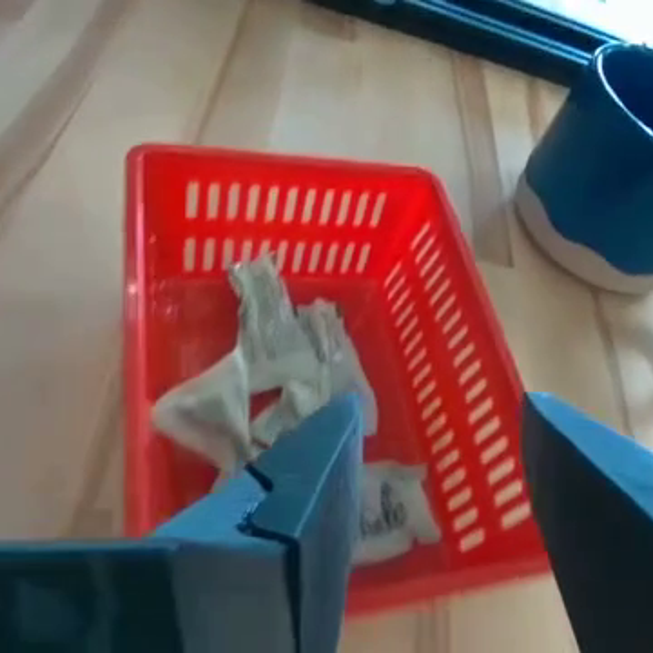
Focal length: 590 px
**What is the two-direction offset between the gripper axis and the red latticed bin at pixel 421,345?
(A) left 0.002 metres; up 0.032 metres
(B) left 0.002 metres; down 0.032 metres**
B

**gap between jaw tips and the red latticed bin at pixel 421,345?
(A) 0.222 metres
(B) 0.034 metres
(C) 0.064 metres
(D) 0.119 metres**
D

